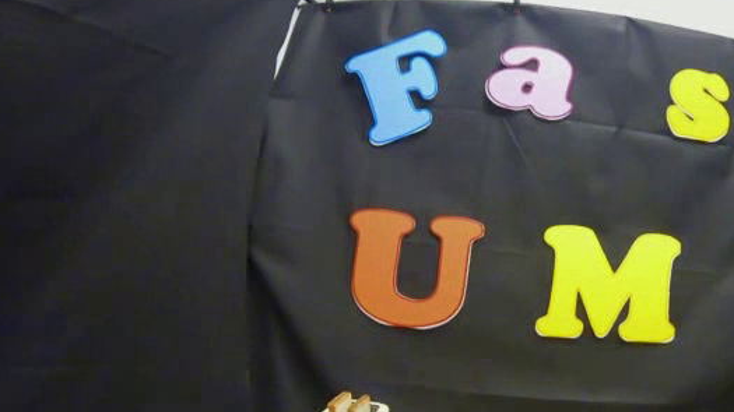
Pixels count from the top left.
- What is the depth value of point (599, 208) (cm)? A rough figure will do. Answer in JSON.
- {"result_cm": 92}
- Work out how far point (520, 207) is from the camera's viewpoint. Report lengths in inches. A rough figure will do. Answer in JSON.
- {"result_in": 39}
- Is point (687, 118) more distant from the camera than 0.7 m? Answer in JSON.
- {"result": true}
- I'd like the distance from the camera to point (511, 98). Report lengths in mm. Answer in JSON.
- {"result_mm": 1027}
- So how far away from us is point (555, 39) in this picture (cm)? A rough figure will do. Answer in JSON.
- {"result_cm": 103}
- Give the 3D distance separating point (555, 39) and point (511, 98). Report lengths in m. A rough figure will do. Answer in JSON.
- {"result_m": 0.24}
